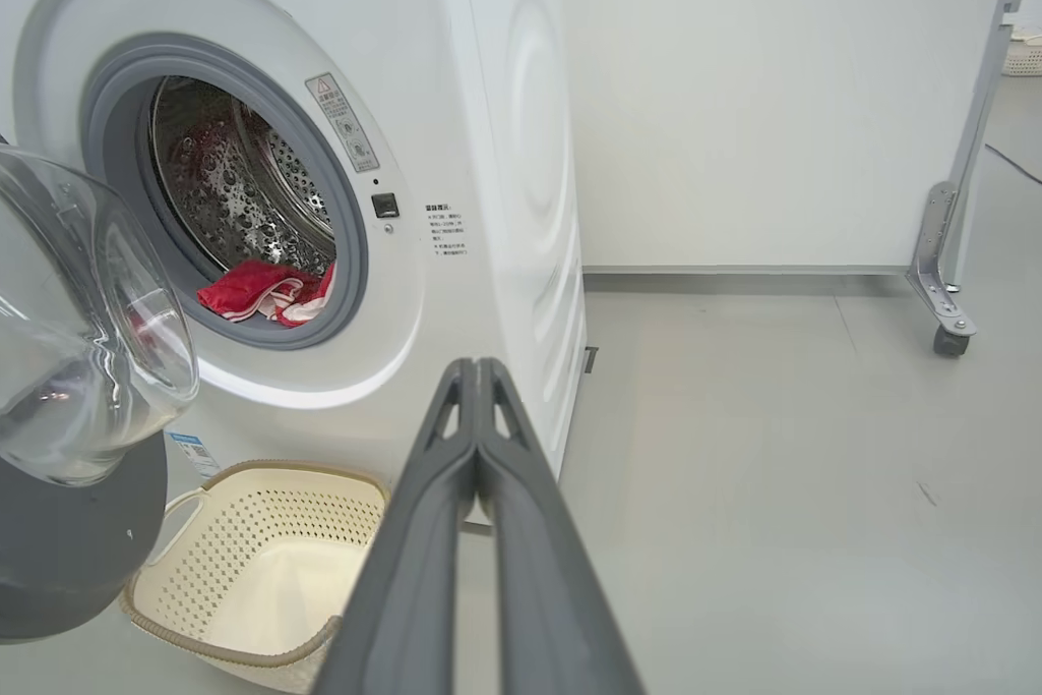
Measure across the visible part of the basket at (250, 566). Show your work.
True size ≈ 23.0 cm
Edge pixels: (207, 661), (298, 463)
Size in the image = √((298 - 207)² + (661 - 463)²) = 218 px
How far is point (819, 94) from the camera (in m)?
0.724
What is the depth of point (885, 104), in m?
0.703
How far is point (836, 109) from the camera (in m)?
0.728
